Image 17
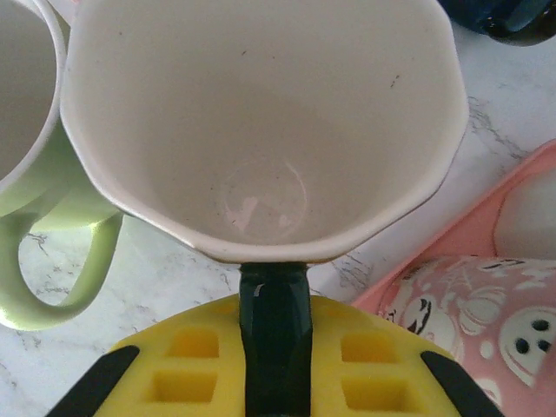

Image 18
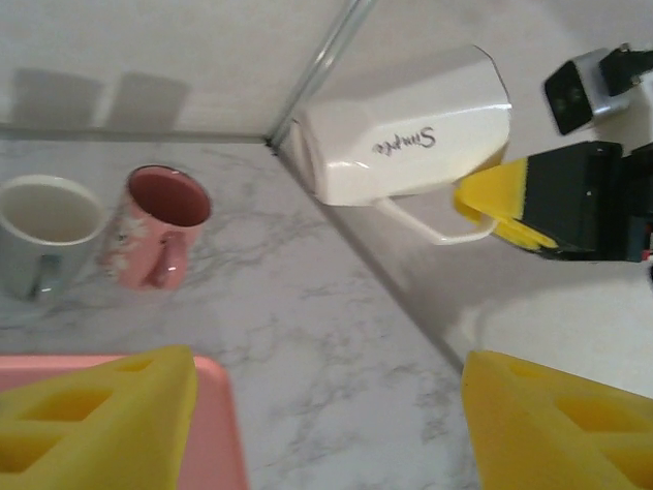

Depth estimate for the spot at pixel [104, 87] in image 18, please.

21.8 inches

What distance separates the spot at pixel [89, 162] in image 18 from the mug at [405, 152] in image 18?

19.1 inches

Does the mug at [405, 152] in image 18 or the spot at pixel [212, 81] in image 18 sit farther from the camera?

the spot at pixel [212, 81] in image 18

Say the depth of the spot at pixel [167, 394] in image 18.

3.2 inches

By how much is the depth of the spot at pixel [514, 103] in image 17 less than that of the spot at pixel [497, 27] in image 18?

16.9 inches

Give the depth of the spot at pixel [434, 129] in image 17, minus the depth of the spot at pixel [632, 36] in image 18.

-18.8 inches

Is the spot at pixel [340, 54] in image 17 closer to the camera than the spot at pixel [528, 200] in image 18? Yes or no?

yes

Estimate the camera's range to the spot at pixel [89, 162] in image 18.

21.1 inches

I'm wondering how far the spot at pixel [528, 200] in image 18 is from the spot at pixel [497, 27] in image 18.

21.4 inches

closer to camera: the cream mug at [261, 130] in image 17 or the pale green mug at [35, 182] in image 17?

the pale green mug

